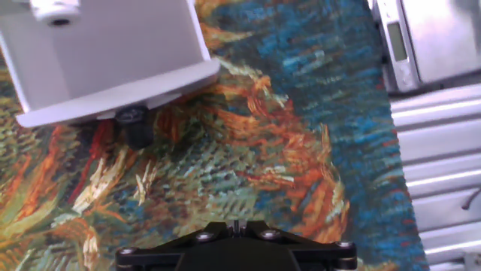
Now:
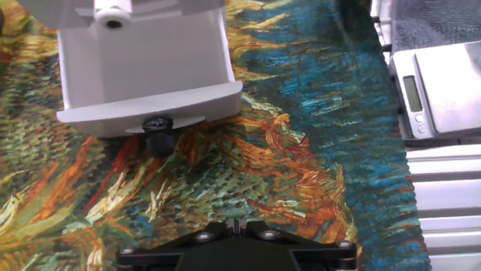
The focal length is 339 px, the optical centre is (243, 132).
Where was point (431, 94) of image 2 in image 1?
[415, 41]
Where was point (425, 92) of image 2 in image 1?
[410, 39]
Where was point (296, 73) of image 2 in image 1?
[274, 28]
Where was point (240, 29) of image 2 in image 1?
out of view
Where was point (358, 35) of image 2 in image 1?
out of view
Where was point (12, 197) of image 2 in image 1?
out of view
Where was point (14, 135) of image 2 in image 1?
out of view
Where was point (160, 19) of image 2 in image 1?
out of view
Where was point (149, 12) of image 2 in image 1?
out of view
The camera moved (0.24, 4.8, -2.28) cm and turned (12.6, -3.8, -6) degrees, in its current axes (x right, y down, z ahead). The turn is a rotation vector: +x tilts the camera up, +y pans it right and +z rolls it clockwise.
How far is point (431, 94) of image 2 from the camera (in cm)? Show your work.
Same point in image 1: (415, 41)
Lens distortion: small
Corrected for the turn = (415, 41) rotated by (-12.6, 3.8, 6) degrees = (444, 135)
Shift in y = 135 - 94 = 41 px
Pixels from centre = 135 - 132 = 3 px
Depth = (focal length · move down - pixels from centre · move ahead) / shift = (339 · 4.8 - 3 · (-2.28)) / 41 = (1627.2 - (-6.84)) / 41 = 1634.04 / 41 = 39.9 cm
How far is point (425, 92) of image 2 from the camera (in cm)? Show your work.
Same point in image 1: (410, 39)
Lens distortion: small
Corrected for the turn = (410, 39) rotated by (-12.6, 3.8, 6) degrees = (438, 133)
Shift in y = 133 - 92 = 41 px
Pixels from centre = 133 - 132 = 1 px
Depth = (focal length · move down - pixels from centre · move ahead) / shift = (339 · 4.8 - 1 · (-2.28)) / 41 = (1627.2 - (-2.28)) / 41 = 1629.48 / 41 = 39.7 cm
